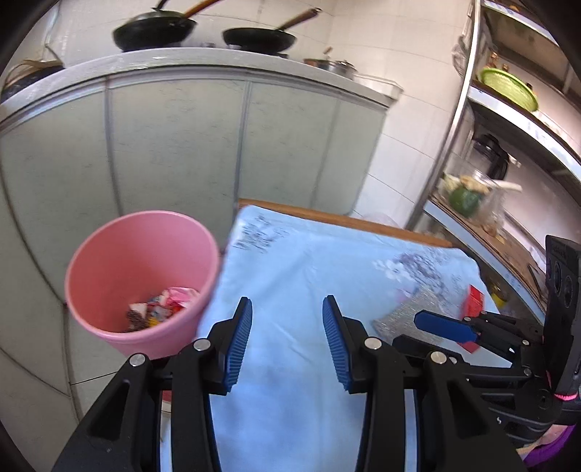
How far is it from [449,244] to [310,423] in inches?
18.76

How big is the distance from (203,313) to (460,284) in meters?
0.443

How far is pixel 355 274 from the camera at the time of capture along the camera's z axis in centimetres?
31.2

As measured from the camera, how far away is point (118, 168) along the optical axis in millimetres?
442

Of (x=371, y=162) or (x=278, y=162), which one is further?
(x=371, y=162)

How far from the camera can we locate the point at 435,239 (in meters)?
0.429

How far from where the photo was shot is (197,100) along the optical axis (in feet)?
1.531

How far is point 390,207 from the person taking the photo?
1124mm

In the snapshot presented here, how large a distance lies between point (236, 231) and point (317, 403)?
25.2cm

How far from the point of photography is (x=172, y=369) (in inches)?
2.64

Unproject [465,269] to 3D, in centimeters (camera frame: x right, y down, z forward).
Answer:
(36.8, 4.8, 35.8)

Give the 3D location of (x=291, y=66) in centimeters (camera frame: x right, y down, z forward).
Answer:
(0.9, -55.5, 52.8)

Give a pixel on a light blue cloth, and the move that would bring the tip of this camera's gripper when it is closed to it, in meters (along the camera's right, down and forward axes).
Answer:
[308,276], offset (0.027, 0.004, 0.161)

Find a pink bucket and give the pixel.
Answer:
(141, 279)

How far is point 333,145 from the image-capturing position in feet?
2.893

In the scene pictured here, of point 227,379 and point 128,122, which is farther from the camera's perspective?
point 128,122

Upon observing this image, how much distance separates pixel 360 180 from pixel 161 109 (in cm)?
105.1

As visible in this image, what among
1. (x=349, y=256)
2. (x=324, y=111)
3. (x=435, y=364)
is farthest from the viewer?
(x=324, y=111)

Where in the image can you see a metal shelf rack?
[526, 127]

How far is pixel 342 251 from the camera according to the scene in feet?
1.127
